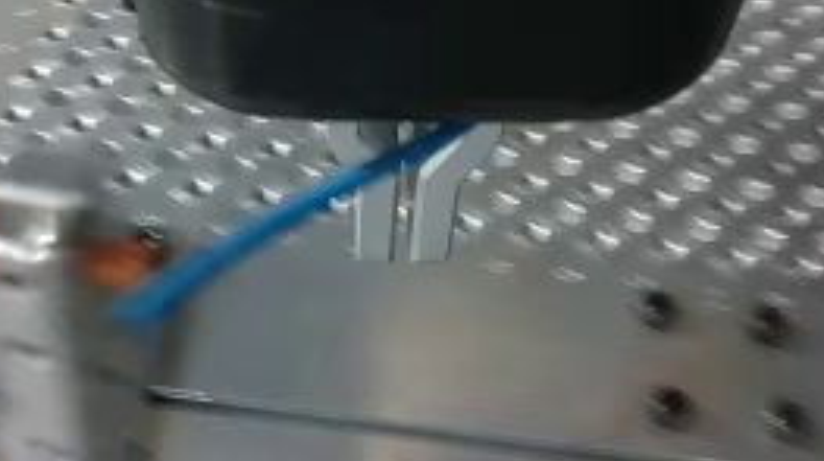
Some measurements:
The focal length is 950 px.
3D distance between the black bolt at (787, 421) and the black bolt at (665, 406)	0.033 m
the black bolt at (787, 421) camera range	0.245 m
